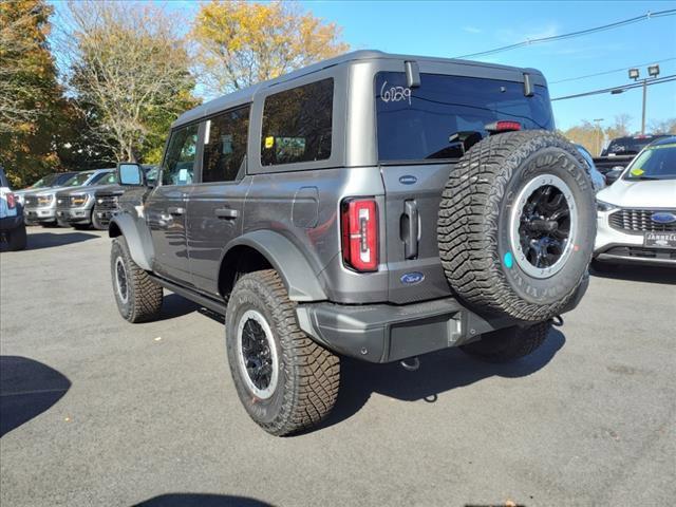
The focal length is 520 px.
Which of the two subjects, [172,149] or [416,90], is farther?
[172,149]

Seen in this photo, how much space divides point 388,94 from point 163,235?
2.62m

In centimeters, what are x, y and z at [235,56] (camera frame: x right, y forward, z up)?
(-514, 2606, 983)

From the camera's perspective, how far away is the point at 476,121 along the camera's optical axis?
3025 millimetres

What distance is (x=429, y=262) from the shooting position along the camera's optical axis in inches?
104

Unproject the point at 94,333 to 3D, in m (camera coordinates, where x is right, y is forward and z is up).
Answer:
(-2.40, 5.15, -0.79)

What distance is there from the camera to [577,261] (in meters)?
2.75

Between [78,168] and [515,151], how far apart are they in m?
29.2

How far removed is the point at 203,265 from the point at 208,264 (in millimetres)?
117

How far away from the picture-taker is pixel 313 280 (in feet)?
8.70

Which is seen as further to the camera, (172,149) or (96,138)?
(96,138)

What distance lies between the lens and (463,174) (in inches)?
97.7

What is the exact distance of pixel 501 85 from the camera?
3.17m

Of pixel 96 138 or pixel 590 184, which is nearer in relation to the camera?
pixel 590 184

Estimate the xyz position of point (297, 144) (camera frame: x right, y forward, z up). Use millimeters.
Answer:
(-231, 2973, 622)

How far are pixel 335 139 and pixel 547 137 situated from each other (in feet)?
3.46

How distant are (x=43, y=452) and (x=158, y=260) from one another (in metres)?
2.03

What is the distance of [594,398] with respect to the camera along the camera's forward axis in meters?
3.35

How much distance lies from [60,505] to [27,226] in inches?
686

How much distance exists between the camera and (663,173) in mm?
6641

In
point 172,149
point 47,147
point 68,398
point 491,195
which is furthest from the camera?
point 47,147

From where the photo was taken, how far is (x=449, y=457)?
274 centimetres

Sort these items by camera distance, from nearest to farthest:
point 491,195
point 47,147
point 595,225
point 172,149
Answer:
point 491,195, point 595,225, point 172,149, point 47,147
